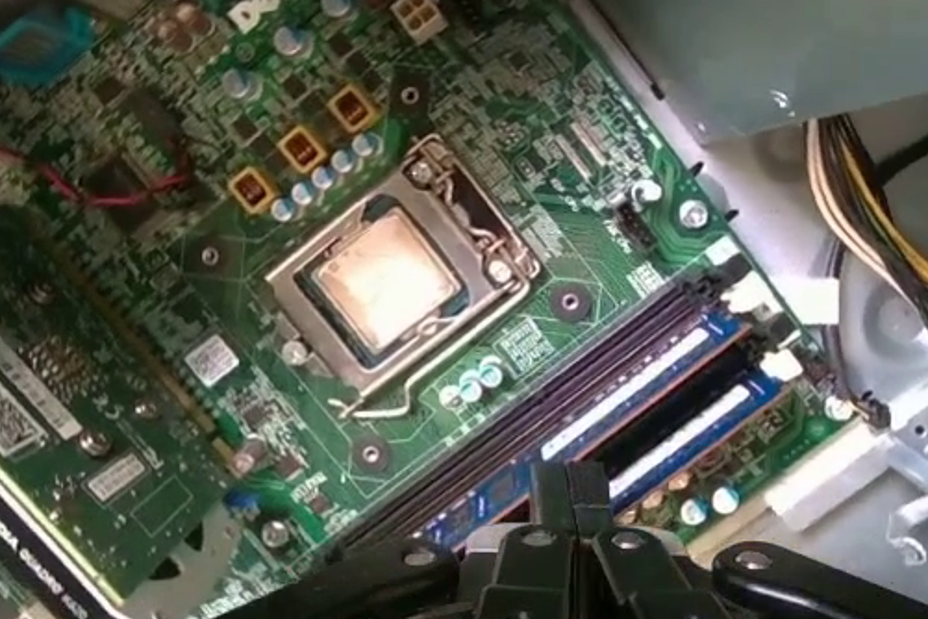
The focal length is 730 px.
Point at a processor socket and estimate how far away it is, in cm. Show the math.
Position in the image: (421, 262)
Opposite edges: (318, 356), (494, 206)
Apparent size = √((494 - 318)² + (356 - 206)²) = 231 px
Real size ≈ 6.7 cm
Distance from the camera = focal length · real size / apparent size = 730 · 6.7 / 231 = 21.2 cm
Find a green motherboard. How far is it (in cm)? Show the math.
Position in the image: (334, 193)
Opposite edges: (102, 15), (440, 459)
Apparent size = √((440 - 102)² + (459 - 15)²) = 558 px
Real size ≈ 16.1 cm
Distance from the camera = focal length · real size / apparent size = 730 · 16.1 / 558 = 21.1 cm
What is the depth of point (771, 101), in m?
0.147
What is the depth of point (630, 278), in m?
0.213
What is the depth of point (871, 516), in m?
0.237
